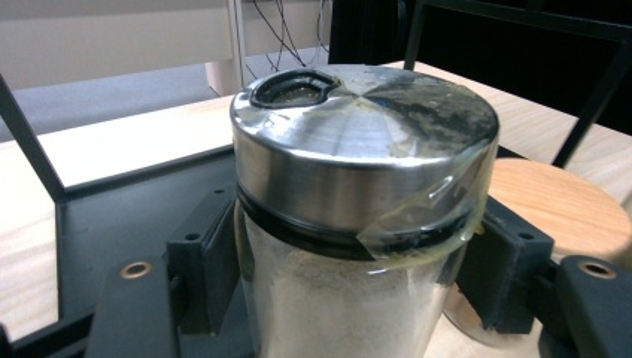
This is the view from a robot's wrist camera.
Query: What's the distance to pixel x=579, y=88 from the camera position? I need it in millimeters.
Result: Roughly 675 mm.
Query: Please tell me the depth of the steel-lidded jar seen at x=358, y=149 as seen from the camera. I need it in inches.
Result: Roughly 2.2 in.
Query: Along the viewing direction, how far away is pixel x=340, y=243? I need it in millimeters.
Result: Roughly 61 mm.
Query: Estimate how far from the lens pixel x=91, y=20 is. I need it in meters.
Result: Roughly 1.441 m.
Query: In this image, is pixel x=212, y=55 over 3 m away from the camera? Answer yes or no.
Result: No.
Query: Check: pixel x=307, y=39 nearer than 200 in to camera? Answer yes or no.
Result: Yes.
